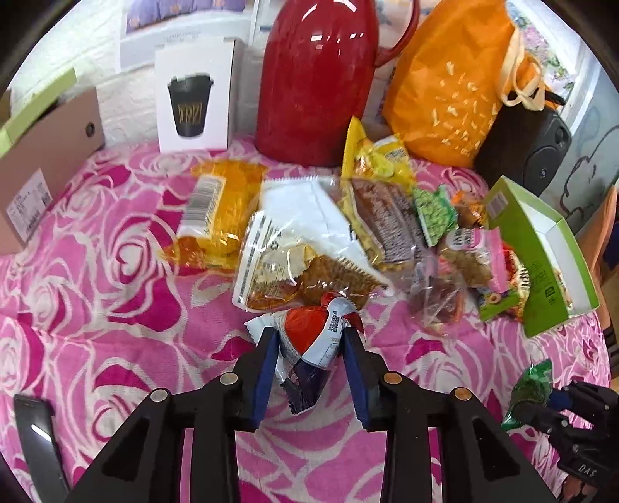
Camera-wise, the spot at 195,126 or the spot at 363,299, which is closer? Answer in a sentence. When the spot at 195,126 and the spot at 363,299 are compared by distance to the camera, the closer is the spot at 363,299.
Where along the depth axis is the spot at 230,125, counting from the camera? Answer in a sentence. Seen from the camera, the spot at 230,125 lies at a depth of 246 millimeters.
Estimate depth: the spot at 461,108. Answer in a sentence. In camera coordinates, the spot at 461,108 has a depth of 237 millimeters.
Work out how far the spot at 224,356 is from the camera's viewpoint. Answer in a sentence. From where the picture was taken, the spot at 224,356 is about 129 millimeters away.
What's the camera's distance to the spot at 486,223? Answer in a sentence. Along the camera's viewing axis, the spot at 486,223 is 233 millimeters out.
Give the 3D distance separating the spot at 195,126 and the spot at 363,299. Answer in a sentence. The straight-line distance between the spot at 195,126 and the spot at 363,299 is 268 millimeters.
Estimate, in the real 3D scene, the distance from the spot at 230,125 to the spot at 147,219. Answer in a sentence. The spot at 230,125 and the spot at 147,219 are 164 millimeters apart.
Would the spot at 147,219 be more than 80 millimeters from the camera in this shot? yep
